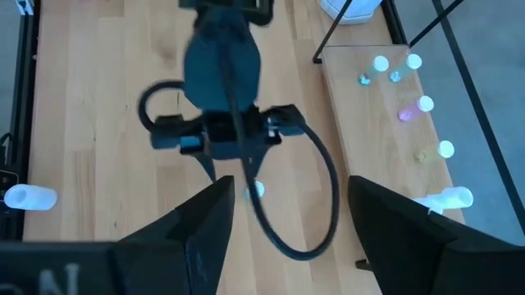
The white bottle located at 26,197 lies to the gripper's left.
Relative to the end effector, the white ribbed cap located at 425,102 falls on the right.
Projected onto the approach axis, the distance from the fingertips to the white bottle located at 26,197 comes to 206 mm.
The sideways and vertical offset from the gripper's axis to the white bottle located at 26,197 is 324 mm to the left and 133 mm down.
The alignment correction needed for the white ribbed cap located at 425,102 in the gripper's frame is 265 mm to the right and 35 mm down.
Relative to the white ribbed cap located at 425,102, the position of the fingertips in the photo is lower.
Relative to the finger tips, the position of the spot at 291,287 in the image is lower.
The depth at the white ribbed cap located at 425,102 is 444 mm.
